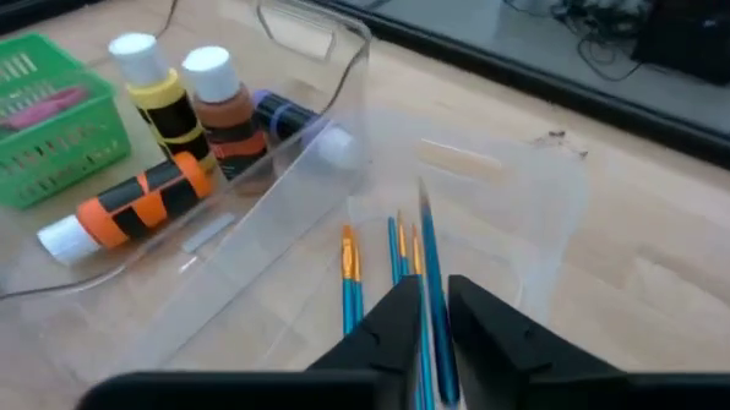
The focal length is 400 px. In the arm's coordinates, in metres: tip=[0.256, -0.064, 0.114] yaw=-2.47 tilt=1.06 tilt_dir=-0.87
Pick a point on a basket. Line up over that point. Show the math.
Basket: at (58, 151)
Spot straight below the gripper: (424, 408)
Error right in the image ≈ -0.259 m
Error up in the image ≈ 0.164 m
Image right, in the arm's axes = (cos(yaw), sin(yaw)) = (cos(-2.47), sin(-2.47)) = (-0.783, -0.622)
Image up, in the arm's axes = (-sin(yaw), cos(yaw)) = (0.622, -0.783)
Move = error right * image right + error up * image up = -0.259 * (-0.783, -0.622) + 0.164 * (0.622, -0.783) = (0.305, 0.033) m
Goal = tip + move = (0.256, -0.064) + (0.305, 0.033) = (0.561, -0.031) m
Length of the move = sqrt(0.305^2 + 0.033^2) = 0.307 m
Lined up to begin with (within 0.02 m)? 0.307 >= 0.02, so no
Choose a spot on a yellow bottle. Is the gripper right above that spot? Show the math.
Yellow bottle: at (156, 91)
Spot straight below the gripper: (424, 408)
Error right in the image ≈ -0.167 m
Error up in the image ≈ 0.168 m
Image right, in the arm's axes = (cos(yaw), sin(yaw)) = (cos(-2.47), sin(-2.47)) = (-0.783, -0.622)
Image up, in the arm's axes = (-sin(yaw), cos(yaw)) = (0.622, -0.783)
Move = error right * image right + error up * image up = -0.167 * (-0.783, -0.622) + 0.168 * (0.622, -0.783) = (0.235, -0.028) m
Goal = tip + move = (0.256, -0.064) + (0.235, -0.028) = (0.491, -0.092) m
Length of the move = sqrt(0.235^2 + (-0.028)^2) = 0.237 m
Lined up (within 0.02 m)? 0.237 >= 0.02, so no
